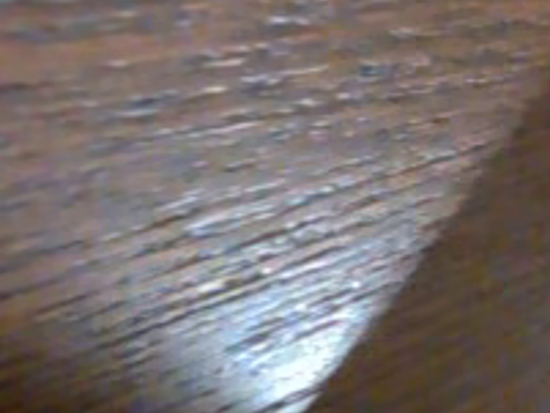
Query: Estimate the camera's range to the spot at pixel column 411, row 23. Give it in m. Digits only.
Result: 0.068
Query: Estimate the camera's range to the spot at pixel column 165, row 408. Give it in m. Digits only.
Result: 0.066
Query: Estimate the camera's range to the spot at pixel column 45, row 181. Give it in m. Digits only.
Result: 0.059
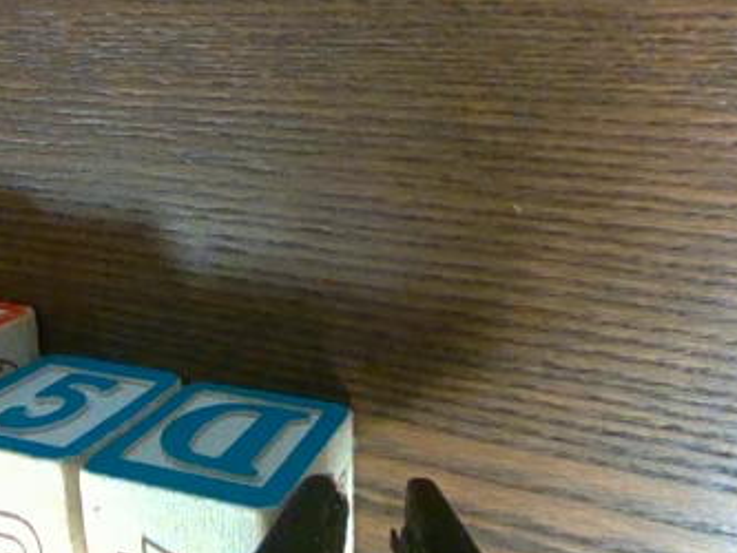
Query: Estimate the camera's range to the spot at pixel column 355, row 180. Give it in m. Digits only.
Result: 0.105
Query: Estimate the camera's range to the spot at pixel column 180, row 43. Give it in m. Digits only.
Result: 0.108
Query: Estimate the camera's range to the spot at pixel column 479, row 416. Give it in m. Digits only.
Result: 0.109
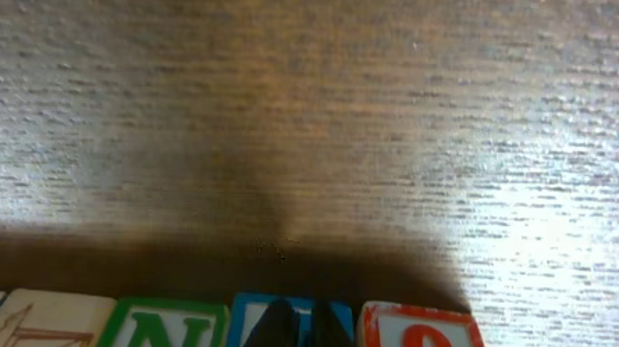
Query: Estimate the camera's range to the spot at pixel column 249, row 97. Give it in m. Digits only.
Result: 0.085
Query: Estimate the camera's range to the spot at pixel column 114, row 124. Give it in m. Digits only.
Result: 0.089
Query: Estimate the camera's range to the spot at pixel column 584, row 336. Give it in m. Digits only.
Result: 0.120
